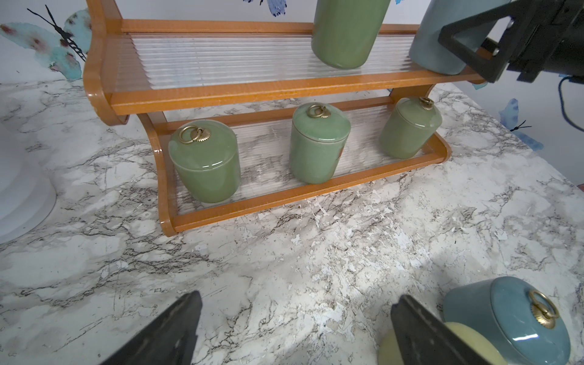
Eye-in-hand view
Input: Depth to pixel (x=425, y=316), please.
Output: 7.7cm
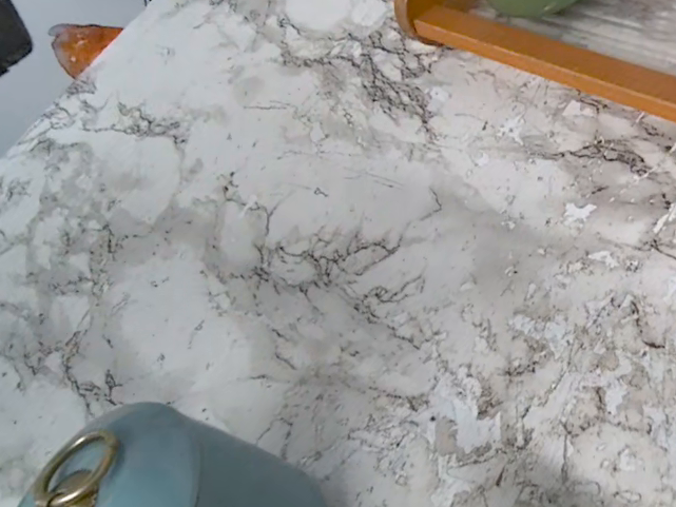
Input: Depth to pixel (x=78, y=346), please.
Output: 45.6cm
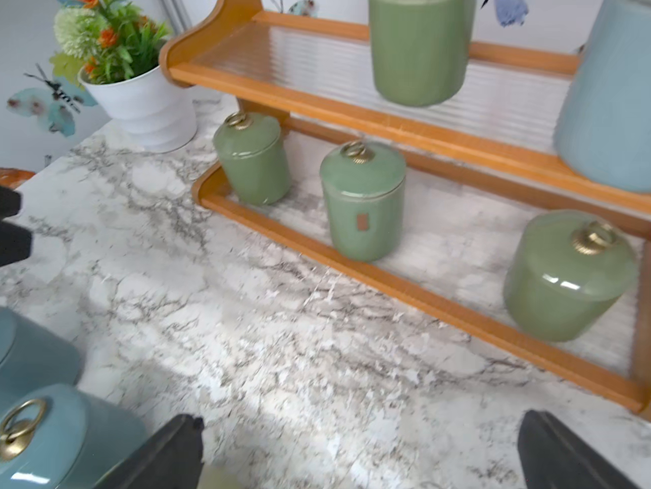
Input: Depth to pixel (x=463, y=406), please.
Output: 27.1cm
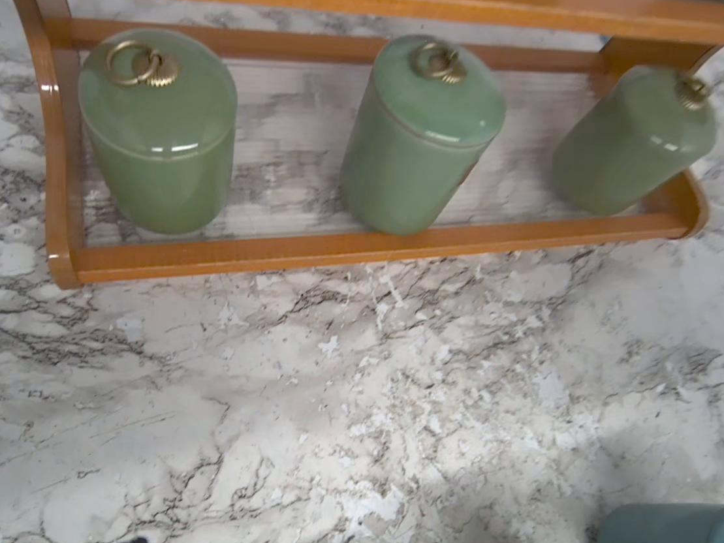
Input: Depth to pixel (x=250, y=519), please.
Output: 23.1cm
